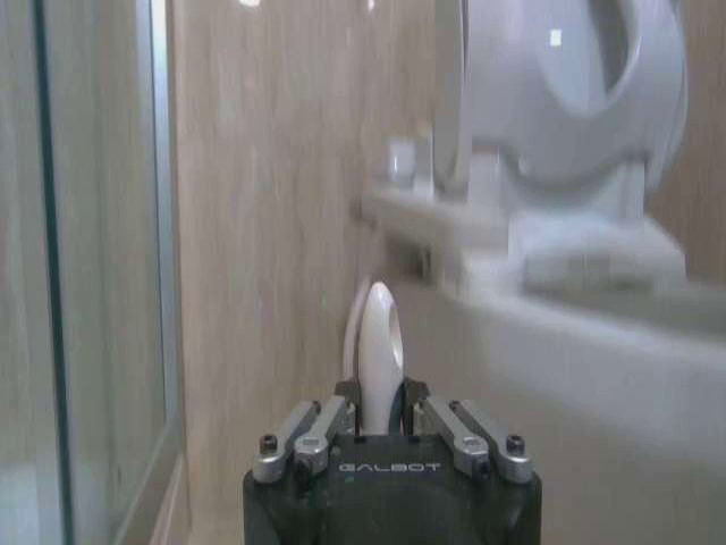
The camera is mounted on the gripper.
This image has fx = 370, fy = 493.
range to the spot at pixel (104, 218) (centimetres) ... 54.9
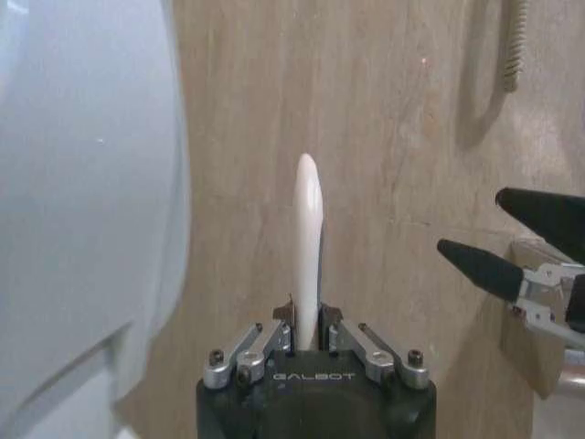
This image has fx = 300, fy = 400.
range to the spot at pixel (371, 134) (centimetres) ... 44.4
